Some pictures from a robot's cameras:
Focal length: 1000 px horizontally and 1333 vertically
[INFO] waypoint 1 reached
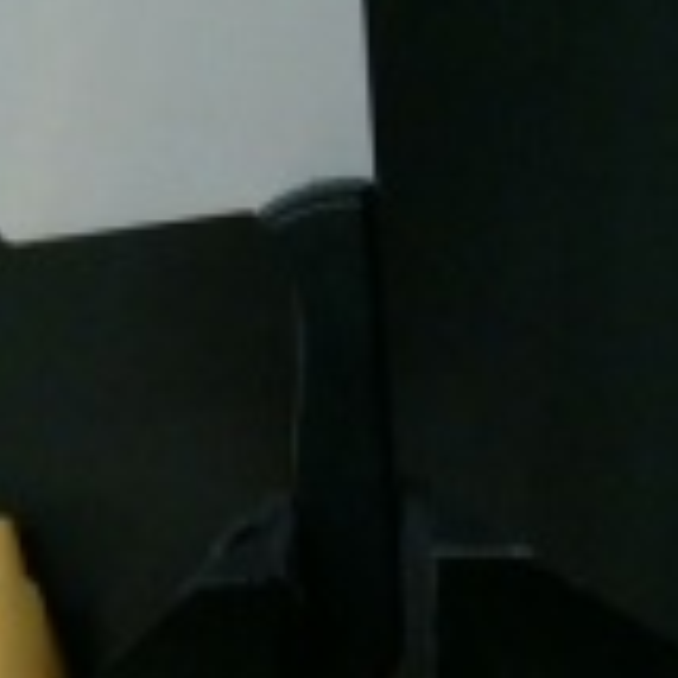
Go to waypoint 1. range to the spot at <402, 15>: 8 inches.
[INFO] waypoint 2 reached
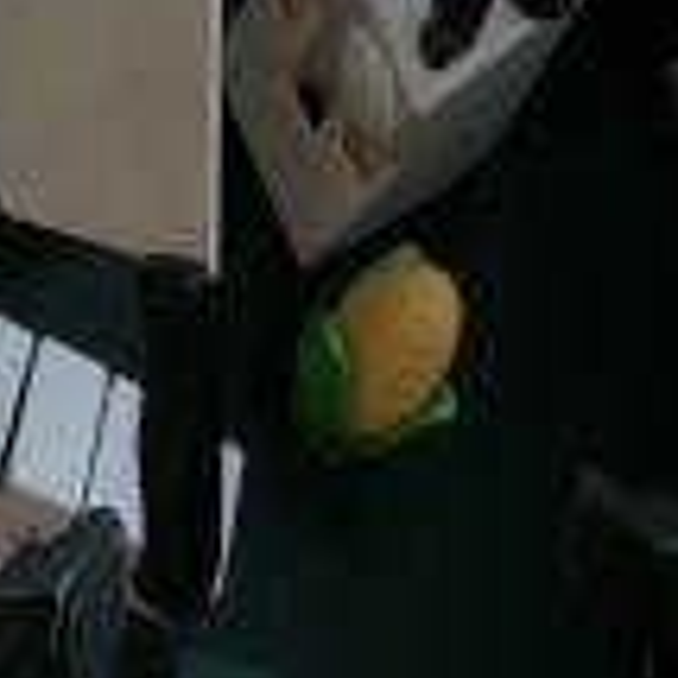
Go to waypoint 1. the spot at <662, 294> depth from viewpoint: 8 inches.
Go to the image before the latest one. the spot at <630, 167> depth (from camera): 8 inches.
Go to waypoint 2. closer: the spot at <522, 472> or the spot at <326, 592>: The spot at <326, 592>.
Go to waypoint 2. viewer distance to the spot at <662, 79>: 23 inches.
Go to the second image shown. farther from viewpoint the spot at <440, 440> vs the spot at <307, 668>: The spot at <440, 440>.
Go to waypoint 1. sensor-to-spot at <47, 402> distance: 8 inches.
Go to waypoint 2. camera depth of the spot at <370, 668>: 14 inches.
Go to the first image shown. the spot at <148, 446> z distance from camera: 8 inches.
